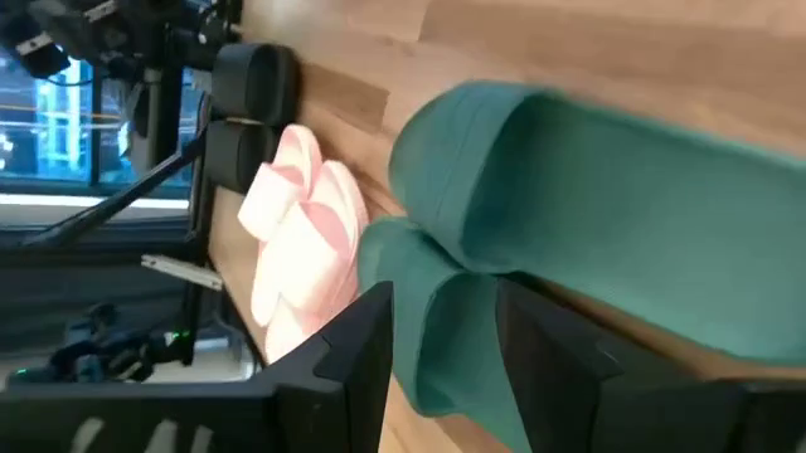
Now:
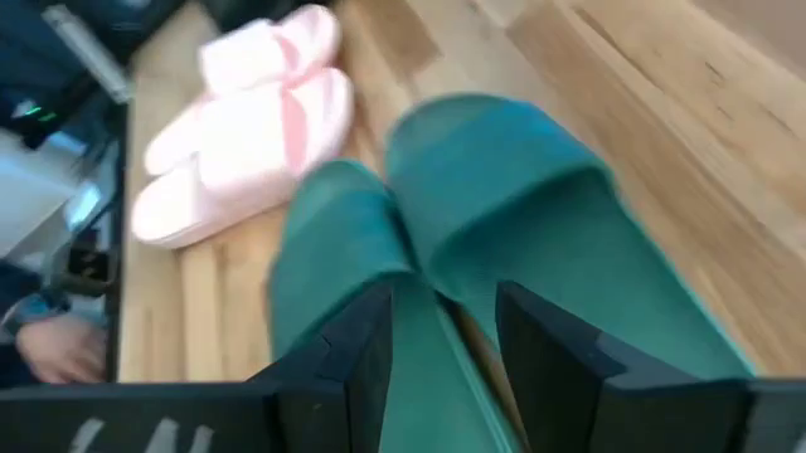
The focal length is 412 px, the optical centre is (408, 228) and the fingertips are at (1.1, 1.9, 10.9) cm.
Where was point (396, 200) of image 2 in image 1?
[420, 226]
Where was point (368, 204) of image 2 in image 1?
[405, 242]
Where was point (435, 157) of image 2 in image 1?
[423, 174]
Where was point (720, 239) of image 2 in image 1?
[692, 66]
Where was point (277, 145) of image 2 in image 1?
[323, 245]
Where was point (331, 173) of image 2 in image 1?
[370, 236]
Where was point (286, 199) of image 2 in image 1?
[356, 280]
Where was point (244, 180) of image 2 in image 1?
[319, 285]
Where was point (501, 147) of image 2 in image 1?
[460, 132]
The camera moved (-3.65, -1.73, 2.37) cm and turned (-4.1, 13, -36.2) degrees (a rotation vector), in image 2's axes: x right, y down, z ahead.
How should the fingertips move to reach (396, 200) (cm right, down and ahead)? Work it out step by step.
In image 1: (420, 226)
Lens distortion: small
With the camera's turn undone = (420, 226) rotated by (4.1, -13, 36.2) degrees = (340, 177)
Disparity in x = 340 - 396 = -56 px
Pixels from centre = 340 - 408 = -68 px
Depth = (focal length * move right - pixels from centre * move ahead) / disparity = (412 * (-3.65) - (-68) * 2.37) / (-56) = (-1503.8 - (-161.16)) / (-56) = -1342.64 / (-56) = 24.0 cm
Right of the camera = (x - centre x) * depth / focal length = (396 - 408) * 24.0 / 412 = -0.7 cm
Down from the camera = (y - centre y) * depth / focal length = (200 - 228) * 24.0 / 412 = -1.6 cm
From the fingertips = (right, down, depth) - fingertips = (-0.7, -1.6, 24.0) - (1.1, 1.9, 10.9) = (-1.8, -3.5, 13.1) cm
Would the fingertips close on that exact spot? no
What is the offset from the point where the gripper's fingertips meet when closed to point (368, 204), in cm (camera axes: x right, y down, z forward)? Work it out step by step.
In image 1: (405, 242)
Lens distortion: small
With the camera's turn undone = (405, 242) rotated by (4.1, -13, 36.2) degrees = (317, 180)
Disparity in x = 317 - 368 = -51 px
Pixels from centre = 317 - 408 = -91 px
Depth = (focal length * move right - pixels from centre * move ahead) / disparity = (412 * (-3.65) - (-91) * 2.37) / (-51) = (-1503.8 - (-215.67)) / (-51) = -1288.13 / (-51) = 25.3 cm
Right of the camera = (x - centre x) * depth / focal length = (368 - 408) * 25.3 / 412 = -2.5 cm
Down from the camera = (y - centre y) * depth / focal length = (204 - 228) * 25.3 / 412 = -1.5 cm
From the fingertips = (right, down, depth) - fingertips = (-2.5, -1.5, 25.3) - (1.1, 1.9, 10.9) = (-3.6, -3.4, 14.4) cm
Would the fingertips close on that exact spot? no
